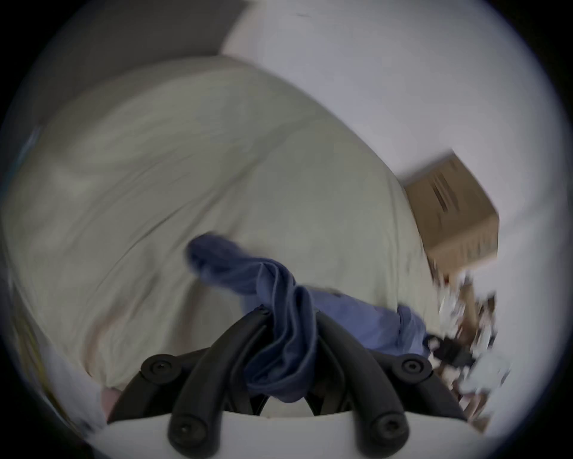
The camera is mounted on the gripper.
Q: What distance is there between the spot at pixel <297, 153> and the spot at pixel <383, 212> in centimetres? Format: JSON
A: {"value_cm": 39.5}
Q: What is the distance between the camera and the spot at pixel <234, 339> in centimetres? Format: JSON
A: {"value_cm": 6.3}
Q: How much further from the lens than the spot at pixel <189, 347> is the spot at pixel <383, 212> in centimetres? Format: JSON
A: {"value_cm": 43.2}
